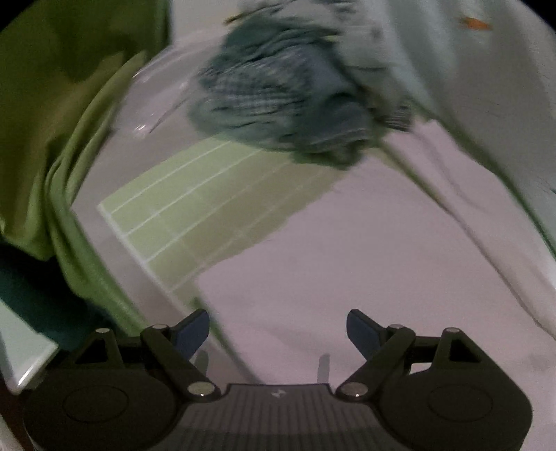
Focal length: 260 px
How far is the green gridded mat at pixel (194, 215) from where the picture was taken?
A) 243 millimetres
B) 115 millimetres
A)

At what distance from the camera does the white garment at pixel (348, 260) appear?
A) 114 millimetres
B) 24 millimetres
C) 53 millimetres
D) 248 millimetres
D)

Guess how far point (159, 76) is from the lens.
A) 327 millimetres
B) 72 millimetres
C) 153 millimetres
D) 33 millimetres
A)

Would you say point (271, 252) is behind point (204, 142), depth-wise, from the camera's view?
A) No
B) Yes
A)

